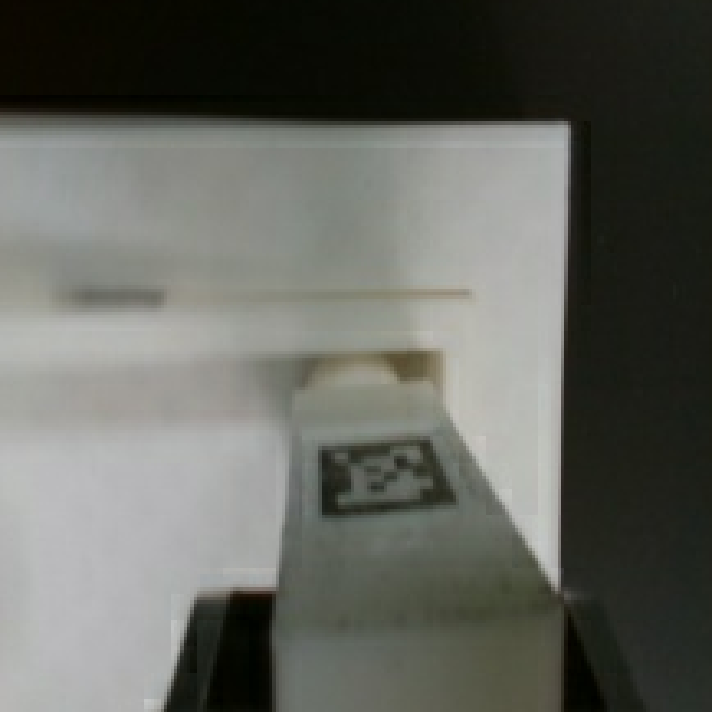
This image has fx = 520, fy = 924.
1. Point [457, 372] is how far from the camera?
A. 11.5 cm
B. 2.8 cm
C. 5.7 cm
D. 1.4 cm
A.
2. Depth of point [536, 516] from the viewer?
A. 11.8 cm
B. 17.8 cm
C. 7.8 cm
A.
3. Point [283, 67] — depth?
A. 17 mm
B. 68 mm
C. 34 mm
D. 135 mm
D.
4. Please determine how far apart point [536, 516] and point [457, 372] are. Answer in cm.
2.6 cm
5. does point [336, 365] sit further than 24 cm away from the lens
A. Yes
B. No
B.
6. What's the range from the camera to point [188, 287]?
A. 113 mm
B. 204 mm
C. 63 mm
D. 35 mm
A.
